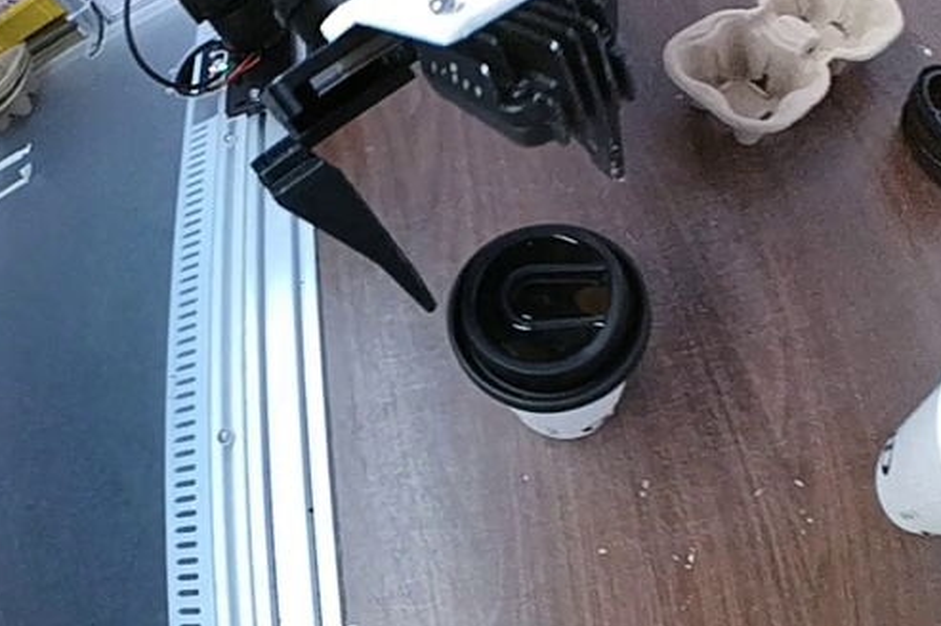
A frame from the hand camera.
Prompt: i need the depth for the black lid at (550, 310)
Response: 0.262m.

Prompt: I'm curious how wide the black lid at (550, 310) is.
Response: 0.087m.

